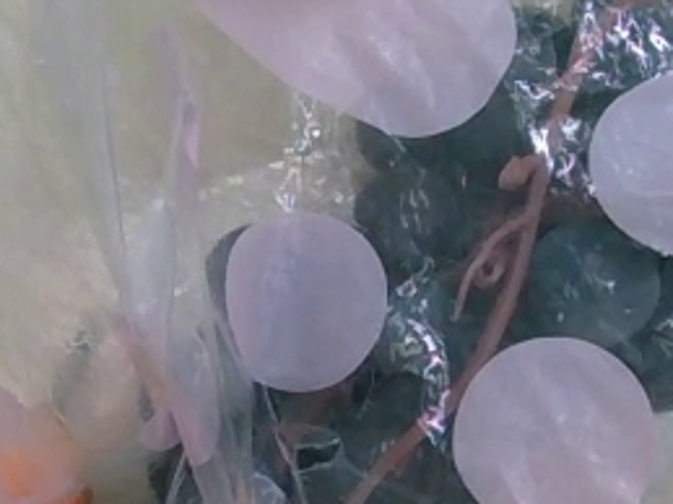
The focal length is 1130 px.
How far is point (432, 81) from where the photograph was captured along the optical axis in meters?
0.161

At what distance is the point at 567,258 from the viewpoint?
0.502 feet

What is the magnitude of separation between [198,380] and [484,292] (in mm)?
42

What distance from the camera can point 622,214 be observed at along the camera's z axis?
14.8 cm

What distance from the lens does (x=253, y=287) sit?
159 millimetres

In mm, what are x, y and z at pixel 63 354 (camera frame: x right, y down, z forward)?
(-48, 18, 192)

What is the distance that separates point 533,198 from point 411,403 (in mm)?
32

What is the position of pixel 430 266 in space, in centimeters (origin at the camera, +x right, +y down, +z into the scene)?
(1.3, 0.2, 15.9)

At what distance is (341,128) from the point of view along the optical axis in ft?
0.551

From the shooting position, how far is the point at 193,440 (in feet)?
0.507

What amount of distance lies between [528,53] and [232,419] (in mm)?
65

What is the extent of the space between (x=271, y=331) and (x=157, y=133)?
0.179ft

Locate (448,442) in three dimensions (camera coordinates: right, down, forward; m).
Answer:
(0.015, 0.026, 0.152)

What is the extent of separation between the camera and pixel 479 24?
0.528ft

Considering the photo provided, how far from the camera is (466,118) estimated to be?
0.524ft

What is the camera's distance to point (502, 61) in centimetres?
16.0
